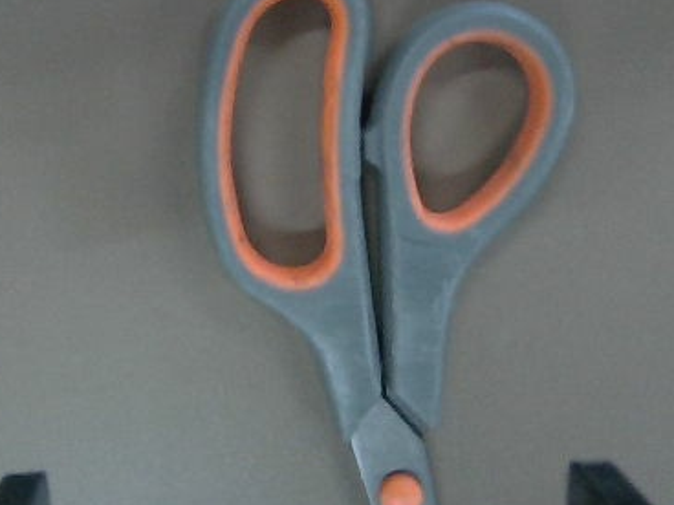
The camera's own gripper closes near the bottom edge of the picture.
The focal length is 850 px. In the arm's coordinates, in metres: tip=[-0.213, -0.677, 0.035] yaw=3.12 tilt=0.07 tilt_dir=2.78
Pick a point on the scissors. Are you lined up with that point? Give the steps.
Scissors: pixel (385, 399)
Where the gripper would land: (282, 408)
Gap right in the image ≈ 0.024 m
Gap up in the image ≈ 0.003 m
Image right, in the arm's axes = (cos(yaw), sin(yaw)) = (cos(3.12), sin(3.12)) = (-1.000, 0.022)
Image up, in the arm's axes = (-sin(yaw), cos(yaw)) = (-0.022, -1.000)
Move = gap right × image right + gap up × image up = 0.024 × (-1.000, 0.022) + 0.003 × (-0.022, -1.000) = (-0.024, -0.002) m
Goal = tip + move = (-0.213, -0.677) + (-0.024, -0.002) = (-0.237, -0.679) m
Length of the move = √((-0.024)² + (-0.002)²) = 0.024 m
Lined up (within 0.02 m)? 0.024 ≥ 0.02, so no
